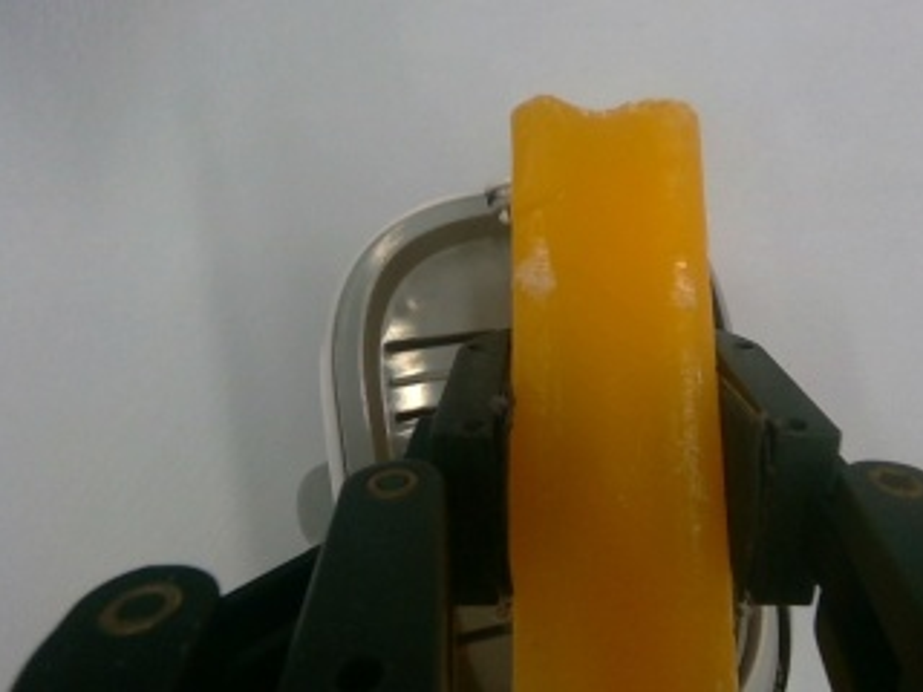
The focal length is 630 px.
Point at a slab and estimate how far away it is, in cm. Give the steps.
Position in the image: (610, 390)
Endpoints: (515, 398), (717, 392)
Size in the image = √((717 − 515)² + (398 − 392)²) = 202 px
Real size ≈ 2.6 cm
Depth = focal length × real size / size in the image = 630 × 2.6 / 202 = 8.1 cm
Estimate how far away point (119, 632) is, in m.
0.054
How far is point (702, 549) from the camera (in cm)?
7.7
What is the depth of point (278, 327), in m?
0.182
